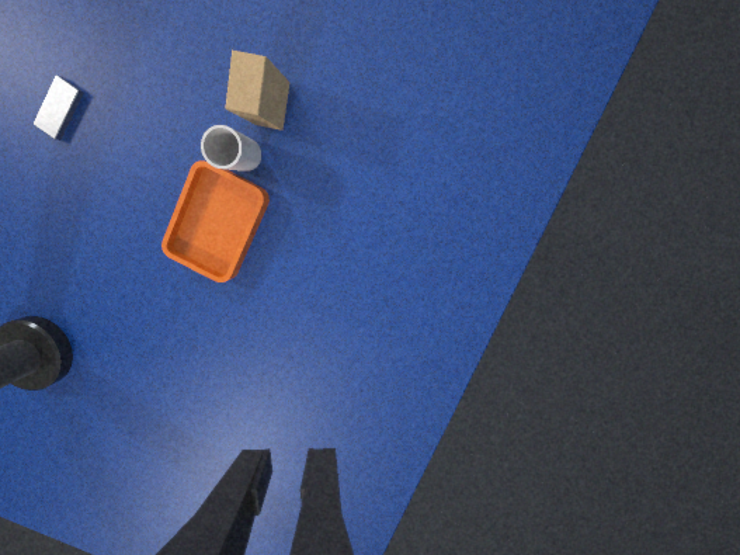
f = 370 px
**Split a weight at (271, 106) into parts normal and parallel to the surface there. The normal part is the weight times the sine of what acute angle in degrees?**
0

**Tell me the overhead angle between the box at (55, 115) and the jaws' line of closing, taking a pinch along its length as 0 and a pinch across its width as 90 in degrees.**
53

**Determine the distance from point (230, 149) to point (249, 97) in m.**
0.09

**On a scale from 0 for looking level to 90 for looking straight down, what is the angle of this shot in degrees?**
78

